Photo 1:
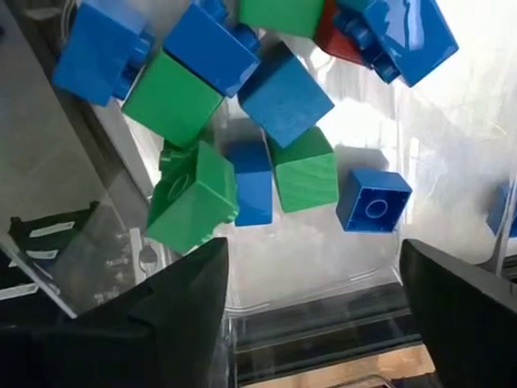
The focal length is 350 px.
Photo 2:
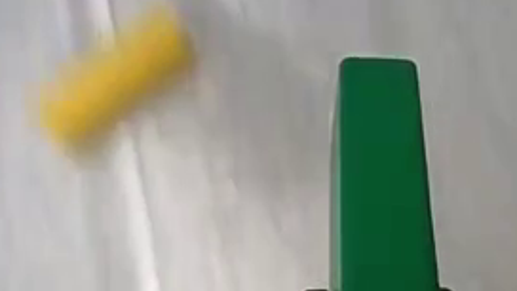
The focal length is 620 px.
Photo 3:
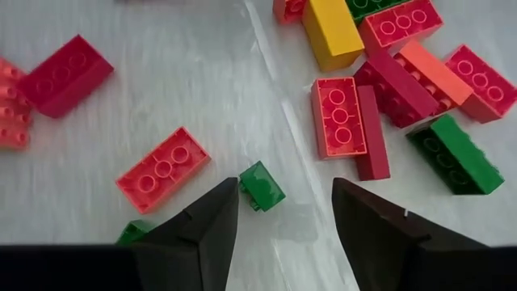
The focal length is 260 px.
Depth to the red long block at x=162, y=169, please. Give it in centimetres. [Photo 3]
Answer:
19.9 centimetres
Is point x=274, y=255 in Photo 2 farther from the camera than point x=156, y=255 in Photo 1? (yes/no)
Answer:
yes
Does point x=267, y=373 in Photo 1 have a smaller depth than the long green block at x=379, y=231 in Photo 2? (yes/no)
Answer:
no
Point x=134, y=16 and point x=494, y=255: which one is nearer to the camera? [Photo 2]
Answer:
point x=494, y=255
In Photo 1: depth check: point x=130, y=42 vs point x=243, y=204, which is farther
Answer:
point x=243, y=204
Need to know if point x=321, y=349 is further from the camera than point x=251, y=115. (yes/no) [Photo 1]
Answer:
yes
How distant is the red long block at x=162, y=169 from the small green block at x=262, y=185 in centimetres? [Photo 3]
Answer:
7.7 centimetres
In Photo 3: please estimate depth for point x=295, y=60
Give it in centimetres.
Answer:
24.1 centimetres
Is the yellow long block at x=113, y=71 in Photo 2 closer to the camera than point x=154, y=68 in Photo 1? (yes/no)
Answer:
no
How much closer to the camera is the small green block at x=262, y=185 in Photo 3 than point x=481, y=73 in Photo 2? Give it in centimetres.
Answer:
8.4 centimetres
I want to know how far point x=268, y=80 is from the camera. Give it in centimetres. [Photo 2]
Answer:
28.9 centimetres
